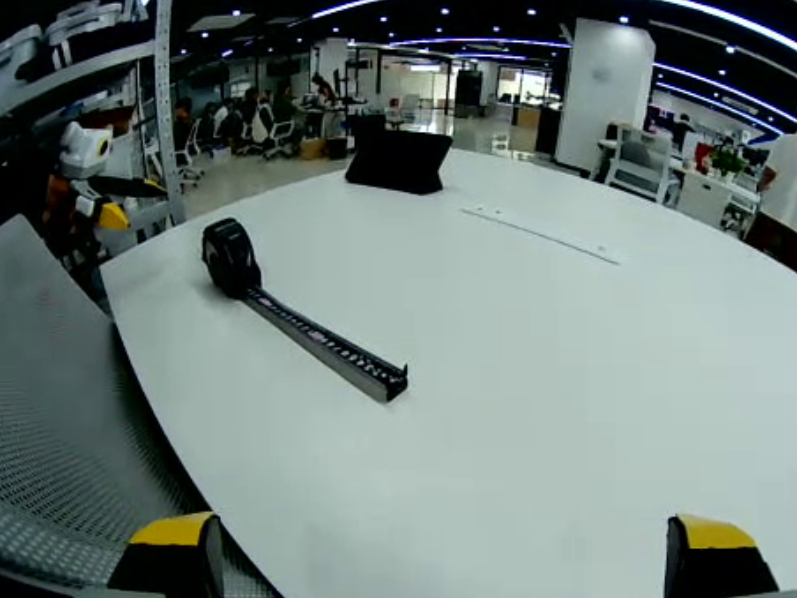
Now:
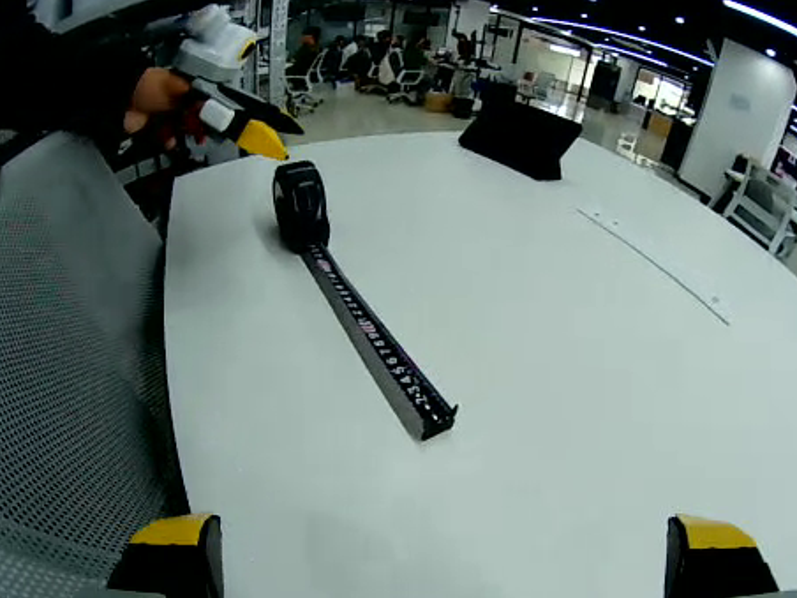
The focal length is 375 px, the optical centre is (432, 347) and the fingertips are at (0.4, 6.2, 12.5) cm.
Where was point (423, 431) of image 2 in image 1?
[387, 394]
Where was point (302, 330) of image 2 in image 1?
[262, 353]
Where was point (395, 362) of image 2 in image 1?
[348, 353]
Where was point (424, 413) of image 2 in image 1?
[383, 381]
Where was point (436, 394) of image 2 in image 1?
[387, 364]
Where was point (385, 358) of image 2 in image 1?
[339, 353]
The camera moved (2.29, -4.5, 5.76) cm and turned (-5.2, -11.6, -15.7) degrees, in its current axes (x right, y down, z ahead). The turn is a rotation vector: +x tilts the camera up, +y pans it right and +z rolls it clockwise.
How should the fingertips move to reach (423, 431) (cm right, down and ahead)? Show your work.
In image 1: (387, 394)
Lens distortion: small
With the camera's turn undone = (387, 394) rotated by (5.2, 11.6, 15.7) degrees = (456, 356)
Disparity in y = 356 - 431 = -75 px
Pixels from centre = 356 - 347 = 9 px
Depth = (focal length * move down - pixels from centre * move ahead) / disparity = (375 * (-4.5) - 9 * 5.76) / (-75) = (-1687.5 - 51.84) / (-75) = -1739.34 / (-75) = 23.2 cm
Right of the camera = (x - centre x) * depth / focal length = (423 - 432) * 23.2 / 375 = -0.6 cm
Down from the camera = (y - centre y) * depth / focal length = (431 - 347) * 23.2 / 375 = 5.2 cm
Offset = (right, down, depth) - fingertips = (-0.6, 5.2, 23.2) - (0.4, 6.2, 12.5) = (-1.0, -1.0, 10.7) cm
Is that point where the fingertips would close? no
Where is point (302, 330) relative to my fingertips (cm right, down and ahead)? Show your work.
In image 1: (262, 353)
Lens distortion: too large to triangulate
Depth by eye: about 29.3 cm
Right of the camera: about -10.6 cm
Down from the camera: about -1.3 cm
Offset = (right, down, depth) - fingertips = (-10.6, -1.3, 29.3) - (0.4, 6.2, 12.5) = (-11.0, -7.5, 16.8) cm
Is that point where the fingertips would close? no
